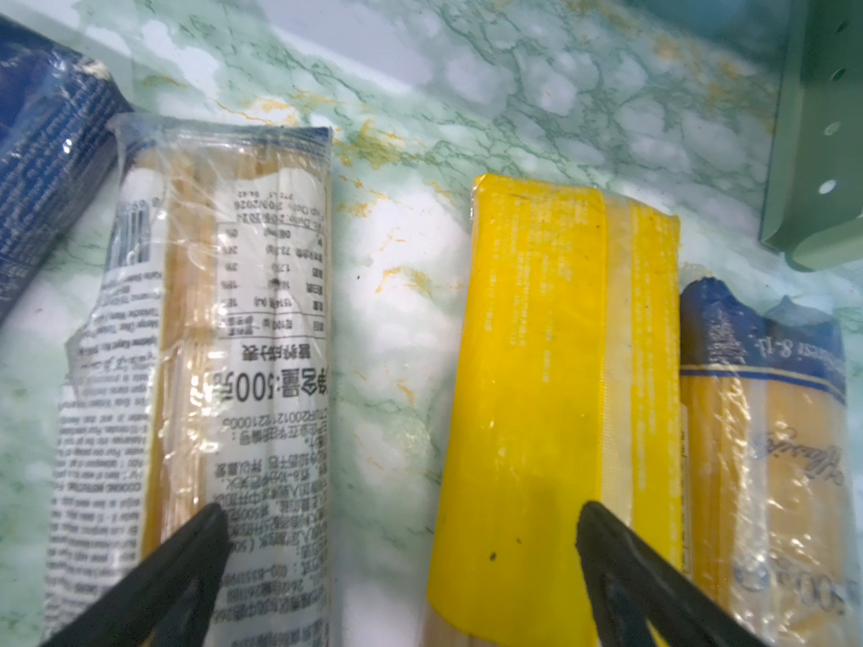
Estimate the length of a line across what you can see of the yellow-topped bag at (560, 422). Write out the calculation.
Real span ≈ 7.4 cm
Edge pixels: (453, 410), (680, 436)
Span in pixels = sqrt((680 - 453)^2 + (436 - 410)^2) = 228 px
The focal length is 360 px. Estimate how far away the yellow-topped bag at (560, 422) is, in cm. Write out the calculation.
Distance from the camera = focal length * real span / span in pixels = 360 * 7.4 / 228 = 11.7 cm
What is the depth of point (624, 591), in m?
0.08
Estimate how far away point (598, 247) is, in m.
0.13
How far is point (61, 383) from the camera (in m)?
0.13
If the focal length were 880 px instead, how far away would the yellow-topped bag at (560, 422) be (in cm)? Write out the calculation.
Distance from the camera = focal length * real span / span in pixels = 880 * 7.4 / 228 = 28.6 cm
